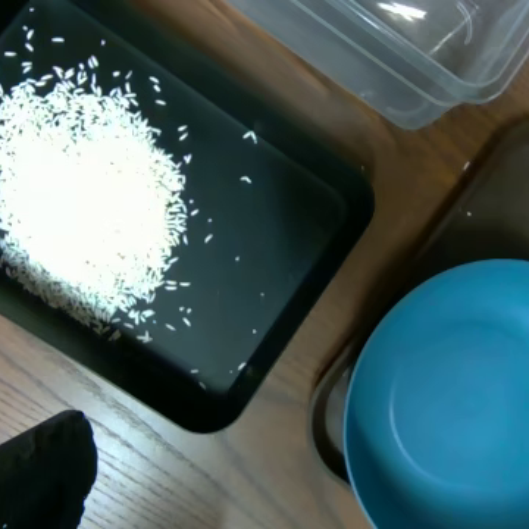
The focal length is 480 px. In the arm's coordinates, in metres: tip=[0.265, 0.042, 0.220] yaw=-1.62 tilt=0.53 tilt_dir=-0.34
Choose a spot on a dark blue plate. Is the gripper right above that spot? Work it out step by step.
Dark blue plate: pixel (498, 346)
Going straight down, the gripper lands at: (255, 331)
Offset right in the image ≈ 0.172 m
Offset up in the image ≈ -0.011 m
Image right, in the arm's axes = (cos(yaw), sin(yaw)) = (cos(-1.62), sin(-1.62)) = (-0.049, -0.999)
Image up, in the arm's axes = (-sin(yaw), cos(yaw)) = (0.999, -0.049)
Move = offset right × image right + offset up × image up = 0.172 × (-0.049, -0.999) + (-0.011) × (0.999, -0.049) = (-0.019, -0.171) m
Goal = tip + move = (0.265, 0.042) + (-0.019, -0.171) = (0.246, -0.129) m
Length of the move = √((-0.019)² + (-0.171)²) = 0.172 m
Lined up (within 0.02 m)? 0.172 ≥ 0.02, so no
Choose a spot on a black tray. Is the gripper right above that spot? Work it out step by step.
Black tray: pixel (287, 221)
Going straight down, the gripper lands at: (255, 331)
Offset right in the image ≈ 0.020 m
Offset up in the image ≈ 0.074 m
Image right, in the arm's axes = (cos(yaw), sin(yaw)) = (cos(-1.62), sin(-1.62)) = (-0.049, -0.999)
Image up, in the arm's axes = (-sin(yaw), cos(yaw)) = (0.999, -0.049)
Move = offset right × image right + offset up × image up = 0.020 × (-0.049, -0.999) + 0.074 × (0.999, -0.049) = (0.073, -0.024) m
Goal = tip + move = (0.265, 0.042) + (0.073, -0.024) = (0.338, 0.018) m
Length of the move = √(0.073² + (-0.024)²) = 0.077 m
Lined up (within 0.02 m)? 0.077 ≥ 0.02, so no
